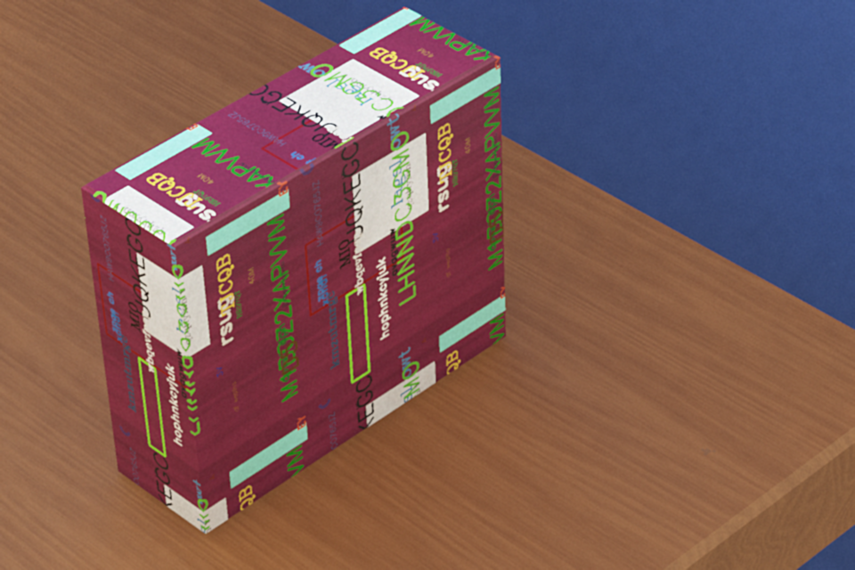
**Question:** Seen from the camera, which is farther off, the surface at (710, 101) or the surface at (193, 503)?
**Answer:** the surface at (710, 101)

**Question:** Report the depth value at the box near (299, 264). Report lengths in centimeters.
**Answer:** 59.3 cm

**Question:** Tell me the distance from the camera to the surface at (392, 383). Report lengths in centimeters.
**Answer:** 63.4 cm

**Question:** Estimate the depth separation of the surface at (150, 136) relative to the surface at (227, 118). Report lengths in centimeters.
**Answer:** 12.9 cm

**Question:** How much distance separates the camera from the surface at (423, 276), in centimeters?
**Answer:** 62.5 cm

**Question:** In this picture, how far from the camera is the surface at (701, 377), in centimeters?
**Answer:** 64.5 cm

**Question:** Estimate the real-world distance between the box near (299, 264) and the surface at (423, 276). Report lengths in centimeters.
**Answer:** 4.1 cm

